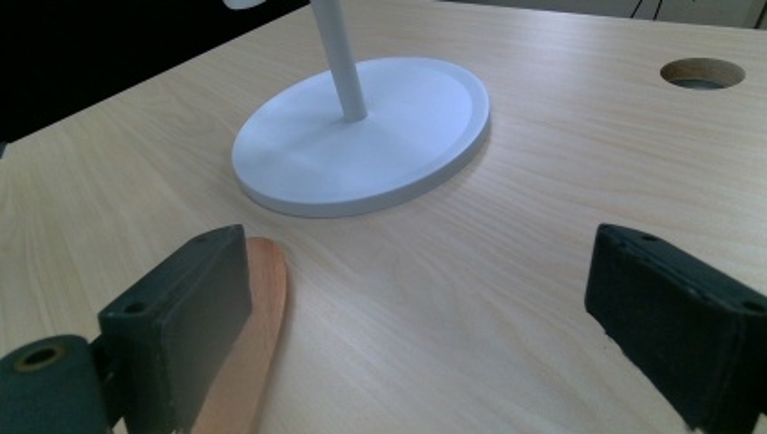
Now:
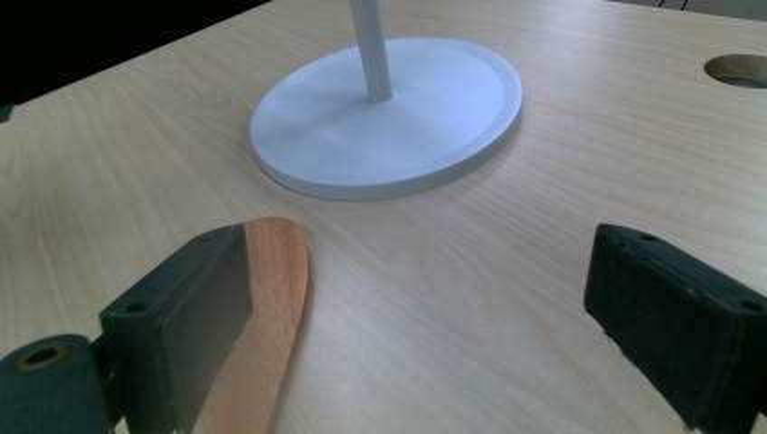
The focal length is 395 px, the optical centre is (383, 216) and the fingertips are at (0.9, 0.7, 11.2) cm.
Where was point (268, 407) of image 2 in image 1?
[248, 419]
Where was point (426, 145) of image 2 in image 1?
[398, 159]
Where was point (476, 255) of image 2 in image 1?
[447, 263]
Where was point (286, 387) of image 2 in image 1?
[266, 399]
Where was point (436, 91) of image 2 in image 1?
[407, 107]
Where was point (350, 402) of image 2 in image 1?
[326, 409]
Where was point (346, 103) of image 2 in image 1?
[323, 124]
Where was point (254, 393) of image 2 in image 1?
[235, 406]
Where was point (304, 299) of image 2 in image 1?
[283, 314]
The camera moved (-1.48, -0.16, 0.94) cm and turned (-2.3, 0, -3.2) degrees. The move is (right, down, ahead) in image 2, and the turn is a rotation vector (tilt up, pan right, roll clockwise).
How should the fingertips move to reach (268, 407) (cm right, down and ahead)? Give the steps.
Same point in image 1: (248, 419)
Lens distortion: small
Without the rotation = (248, 419) rotated by (2.3, 0, 3.2) degrees = (240, 392)
Shift in x = 240 − 268 = -28 px
Pixels from centre = 240 − 383 = -143 px
Depth = (focal length × move right − pixels from centre × move ahead) ÷ shift = (395 × (-1.48) − (-143) × 0.94) ÷ (-28) = (-584.6 − (-134.42)) ÷ (-28) = -450.18 ÷ (-28) = 16.1 cm
Right of the camera = (x − centre x) × depth ÷ focal length = (268 − 383) × 16.1 ÷ 395 = -4.7 cm
Down from the camera = (y − centre y) × depth ÷ focal length = (407 − 216) × 16.1 ÷ 395 = 7.8 cm
From the fingertips = (right, down, depth) − fingertips = (-4.7, 7.8, 16.1) − (0.9, 0.7, 11.2) = (-5.6, 7.1, 4.9) cm
Between the fingers? no
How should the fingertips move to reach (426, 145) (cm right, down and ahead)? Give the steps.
Same point in image 1: (398, 159)
Lens distortion: small
Without the rotation = (398, 159) rotated by (2.3, 0, 3.2) degrees = (402, 144)
Shift in x = 402 − 426 = -24 px
Pixels from centre = 402 − 383 = 19 px
Depth = (focal length × move right − pixels from centre × move ahead) ÷ shift = (395 × (-1.48) − 19 × 0.94) ÷ (-24) = (-584.6 − 17.86) ÷ (-24) = -602.46 ÷ (-24) = 25.1 cm
Right of the camera = (x − centre x) × depth ÷ focal length = (426 − 383) × 25.1 ÷ 395 = 2.7 cm
Down from the camera = (y − centre y) × depth ÷ focal length = (145 − 216) × 25.1 ÷ 395 = -4.5 cm
From the fingertips = (right, down, depth) − fingertips = (2.7, -4.5, 25.1) − (0.9, 0.7, 11.2) = (1.8, -5.2, 13.9) cm
Between the fingers? no
